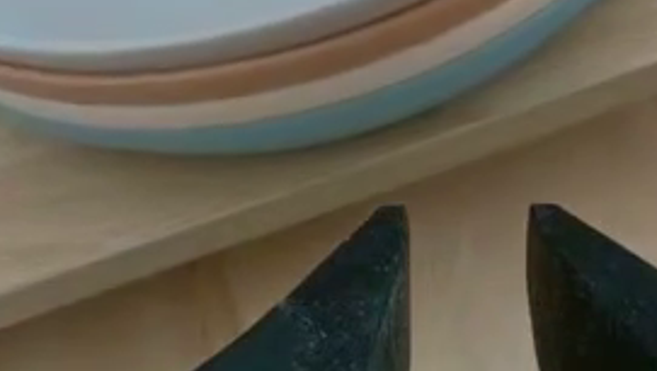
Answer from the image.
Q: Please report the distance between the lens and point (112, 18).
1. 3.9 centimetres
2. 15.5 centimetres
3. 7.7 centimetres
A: 2
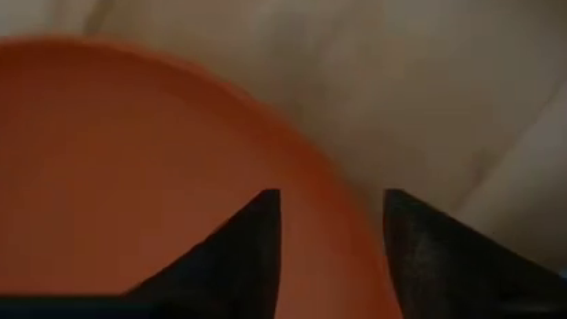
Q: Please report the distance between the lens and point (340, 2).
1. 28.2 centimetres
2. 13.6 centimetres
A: 2
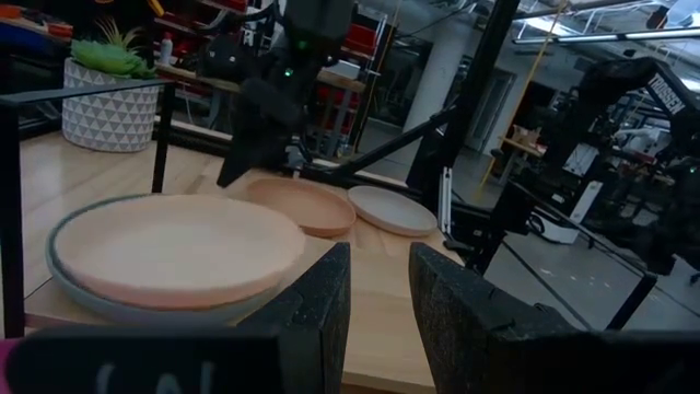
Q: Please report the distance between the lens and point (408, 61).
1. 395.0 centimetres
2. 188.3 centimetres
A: 1
